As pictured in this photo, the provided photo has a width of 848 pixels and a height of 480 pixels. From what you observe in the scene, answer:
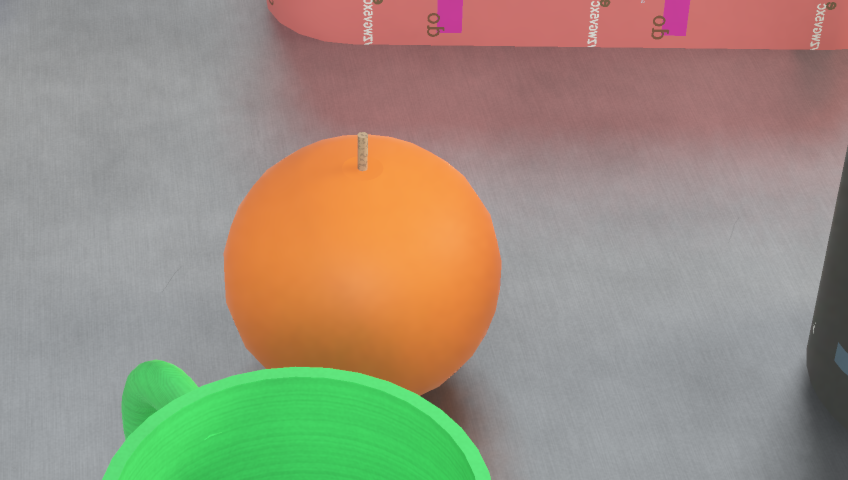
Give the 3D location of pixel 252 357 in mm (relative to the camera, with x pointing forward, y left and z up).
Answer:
(507, 46, -32)

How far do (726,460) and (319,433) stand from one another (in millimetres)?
133

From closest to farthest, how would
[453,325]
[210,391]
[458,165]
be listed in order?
[210,391], [453,325], [458,165]

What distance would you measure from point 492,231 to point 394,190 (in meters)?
0.03

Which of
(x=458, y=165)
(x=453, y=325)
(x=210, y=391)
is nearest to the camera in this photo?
(x=210, y=391)

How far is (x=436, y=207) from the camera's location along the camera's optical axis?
460 millimetres

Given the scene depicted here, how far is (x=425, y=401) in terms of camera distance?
37.9 centimetres

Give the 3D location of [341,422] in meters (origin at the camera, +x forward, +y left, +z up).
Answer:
(0.391, 0.017, -0.038)

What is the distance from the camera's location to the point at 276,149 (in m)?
0.58

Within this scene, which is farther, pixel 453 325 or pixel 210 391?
pixel 453 325

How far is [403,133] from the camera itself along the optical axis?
58.9 cm

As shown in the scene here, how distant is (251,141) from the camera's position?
1.917 feet

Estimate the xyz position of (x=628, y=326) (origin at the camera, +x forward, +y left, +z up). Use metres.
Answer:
(0.520, -0.057, -0.024)

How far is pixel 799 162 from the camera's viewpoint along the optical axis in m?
0.58

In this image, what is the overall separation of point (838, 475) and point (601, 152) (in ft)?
0.48

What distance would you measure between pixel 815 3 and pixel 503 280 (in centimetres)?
16.4

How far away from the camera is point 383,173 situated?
0.46 metres

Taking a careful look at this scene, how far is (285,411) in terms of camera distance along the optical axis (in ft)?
1.28

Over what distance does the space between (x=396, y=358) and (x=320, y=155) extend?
5.5cm

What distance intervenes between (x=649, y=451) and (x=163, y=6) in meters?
0.26

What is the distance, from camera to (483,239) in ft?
1.54

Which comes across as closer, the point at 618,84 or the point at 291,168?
the point at 291,168
